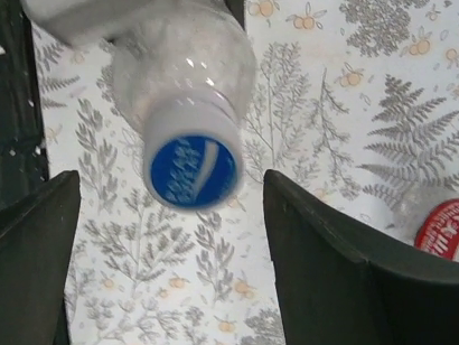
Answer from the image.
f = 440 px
distance from camera to the bottle located at (186,65) (metres) ... 0.15
